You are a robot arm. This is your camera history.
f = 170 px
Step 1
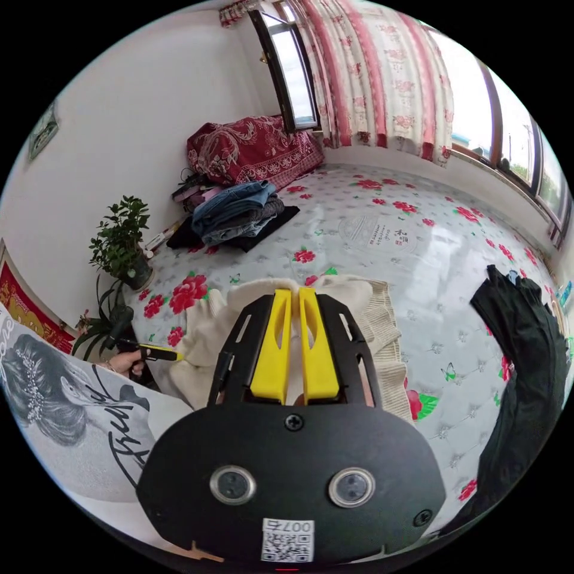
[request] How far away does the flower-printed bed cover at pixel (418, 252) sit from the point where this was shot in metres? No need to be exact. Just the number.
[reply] 0.53
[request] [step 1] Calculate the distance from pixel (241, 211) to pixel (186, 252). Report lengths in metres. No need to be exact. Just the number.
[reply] 0.49
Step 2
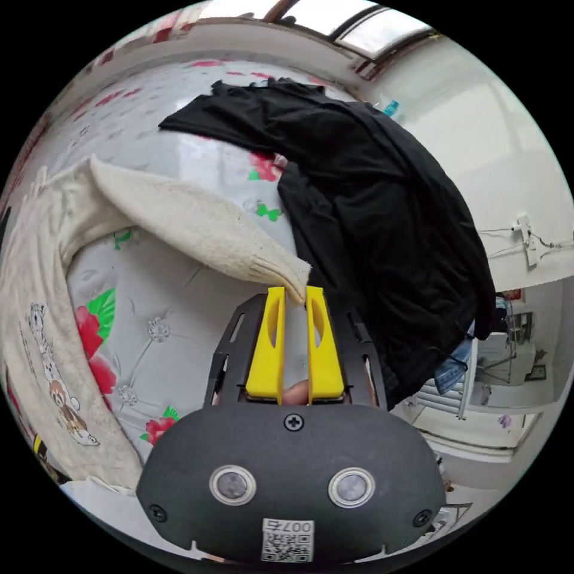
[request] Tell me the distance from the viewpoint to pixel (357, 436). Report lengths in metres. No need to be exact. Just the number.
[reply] 0.04
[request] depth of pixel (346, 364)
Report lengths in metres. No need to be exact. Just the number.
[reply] 0.07
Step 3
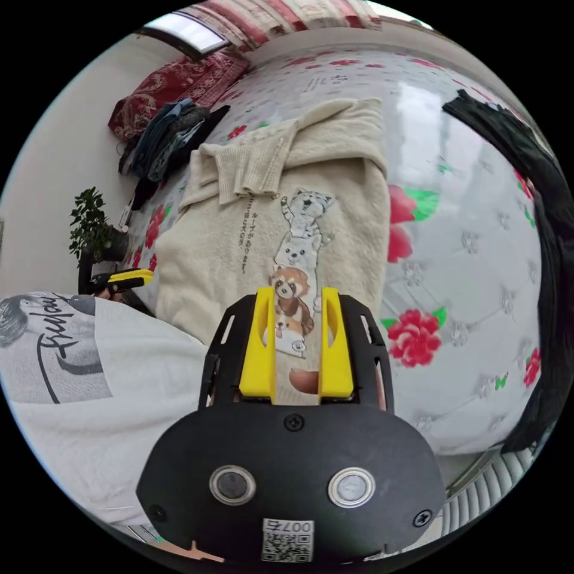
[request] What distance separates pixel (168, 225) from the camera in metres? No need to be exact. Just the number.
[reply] 0.48
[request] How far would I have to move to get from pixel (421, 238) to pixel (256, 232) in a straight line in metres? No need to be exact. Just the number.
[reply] 0.27
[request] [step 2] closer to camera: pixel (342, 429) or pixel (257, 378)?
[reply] pixel (342, 429)
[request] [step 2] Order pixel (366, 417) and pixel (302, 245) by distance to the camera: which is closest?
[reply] pixel (366, 417)
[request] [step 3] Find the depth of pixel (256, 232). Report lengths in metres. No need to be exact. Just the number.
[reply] 0.29
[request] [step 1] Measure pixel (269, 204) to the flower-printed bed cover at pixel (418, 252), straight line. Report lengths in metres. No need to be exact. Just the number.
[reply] 0.63
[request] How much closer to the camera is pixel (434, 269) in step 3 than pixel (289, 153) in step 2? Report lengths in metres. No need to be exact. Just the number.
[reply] 0.18
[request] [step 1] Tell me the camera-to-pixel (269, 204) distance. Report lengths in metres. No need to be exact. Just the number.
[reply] 0.64
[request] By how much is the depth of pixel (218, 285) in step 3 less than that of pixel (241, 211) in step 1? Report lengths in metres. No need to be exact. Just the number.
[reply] 0.23
